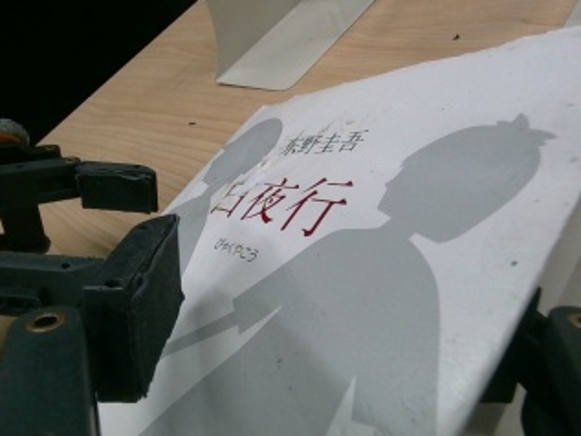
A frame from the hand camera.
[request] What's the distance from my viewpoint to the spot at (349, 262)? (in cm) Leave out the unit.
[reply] 8.1
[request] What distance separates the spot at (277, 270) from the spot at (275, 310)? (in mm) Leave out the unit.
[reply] 10
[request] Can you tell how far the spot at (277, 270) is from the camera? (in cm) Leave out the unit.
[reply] 9.2
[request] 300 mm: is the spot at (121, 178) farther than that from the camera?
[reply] No.
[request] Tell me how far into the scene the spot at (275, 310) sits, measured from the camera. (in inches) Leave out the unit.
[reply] 3.4
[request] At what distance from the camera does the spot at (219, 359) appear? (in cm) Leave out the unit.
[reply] 8.5
